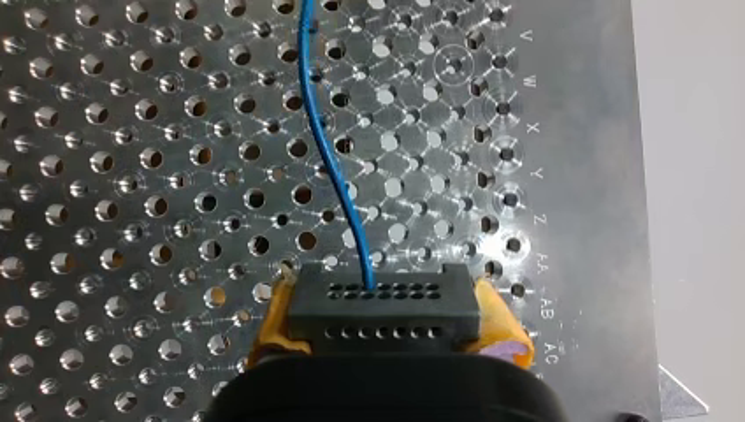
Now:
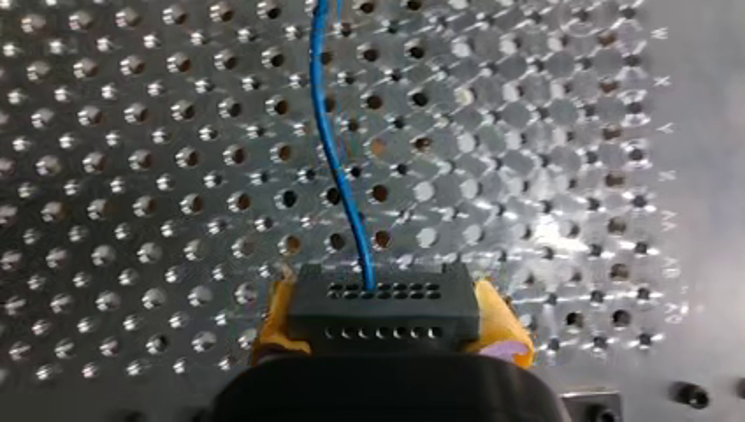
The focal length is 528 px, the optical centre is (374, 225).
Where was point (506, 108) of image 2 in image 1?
[427, 107]
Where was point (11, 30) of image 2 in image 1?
out of view
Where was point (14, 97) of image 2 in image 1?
out of view
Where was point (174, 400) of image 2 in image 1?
out of view
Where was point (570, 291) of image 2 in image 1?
hidden
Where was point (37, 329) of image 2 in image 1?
out of view
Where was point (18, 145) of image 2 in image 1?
out of view
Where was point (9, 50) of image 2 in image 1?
out of view
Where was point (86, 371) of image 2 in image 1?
out of view
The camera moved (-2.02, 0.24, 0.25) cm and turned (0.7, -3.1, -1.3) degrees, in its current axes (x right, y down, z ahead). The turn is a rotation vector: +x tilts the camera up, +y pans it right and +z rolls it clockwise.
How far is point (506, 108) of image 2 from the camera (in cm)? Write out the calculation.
Same point in image 1: (427, 107)
Lens distortion: small
Corrected for the turn = (427, 107) rotated by (-0.7, 3.1, 1.3) degrees = (458, 115)
Parallax in x = 458 − 506 = -48 px
Pixels from centre = 458 − 374 = 84 px
Depth = (focal length × move right − pixels from centre × move ahead) / parallax = (528 × (-2.02) − 84 × 0.25) / (-48) = (-1066.56 − 21) / (-48) = -1087.56 / (-48) = 22.7 cm
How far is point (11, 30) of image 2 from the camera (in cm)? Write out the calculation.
Same point in image 1: out of view, so can't triangulate
Estimated depth ≈ 22.4 cm
